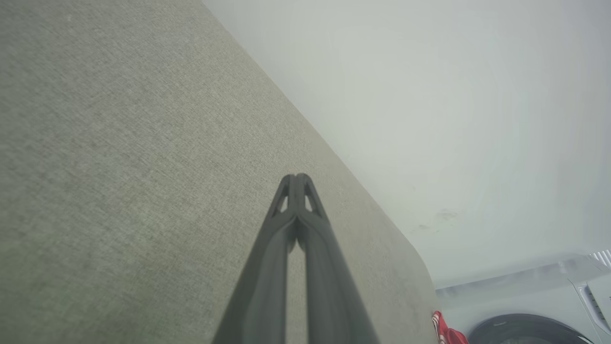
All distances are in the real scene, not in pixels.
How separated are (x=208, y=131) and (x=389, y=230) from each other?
1.336 feet

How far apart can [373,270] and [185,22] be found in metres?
0.422

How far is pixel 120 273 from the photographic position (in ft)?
0.423

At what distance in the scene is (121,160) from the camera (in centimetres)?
15.4

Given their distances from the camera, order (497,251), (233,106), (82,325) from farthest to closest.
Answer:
(497,251)
(233,106)
(82,325)

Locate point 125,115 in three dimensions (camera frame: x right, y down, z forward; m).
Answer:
(-0.131, -0.034, 0.169)

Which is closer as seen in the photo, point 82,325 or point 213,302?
point 82,325

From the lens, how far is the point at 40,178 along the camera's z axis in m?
0.118

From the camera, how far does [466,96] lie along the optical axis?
0.568 m

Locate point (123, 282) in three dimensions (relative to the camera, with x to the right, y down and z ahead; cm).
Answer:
(-10.2, 6.8, 12.9)

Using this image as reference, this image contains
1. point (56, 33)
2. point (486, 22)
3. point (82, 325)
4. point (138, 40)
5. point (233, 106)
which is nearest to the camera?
point (82, 325)

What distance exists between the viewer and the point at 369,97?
597mm

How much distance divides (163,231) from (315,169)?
231mm

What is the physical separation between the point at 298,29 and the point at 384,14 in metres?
0.185

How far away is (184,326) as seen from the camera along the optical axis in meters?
0.143

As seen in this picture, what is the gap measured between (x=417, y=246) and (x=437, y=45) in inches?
29.17

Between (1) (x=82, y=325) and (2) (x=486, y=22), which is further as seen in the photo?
(2) (x=486, y=22)

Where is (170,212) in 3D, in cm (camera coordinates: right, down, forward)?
(-9.4, 3.5, 16.4)

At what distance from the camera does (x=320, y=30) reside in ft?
1.707

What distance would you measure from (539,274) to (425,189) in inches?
26.35

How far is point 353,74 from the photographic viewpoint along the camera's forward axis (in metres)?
0.568

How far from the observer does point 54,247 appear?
0.112m

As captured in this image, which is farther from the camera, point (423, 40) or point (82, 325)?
point (423, 40)
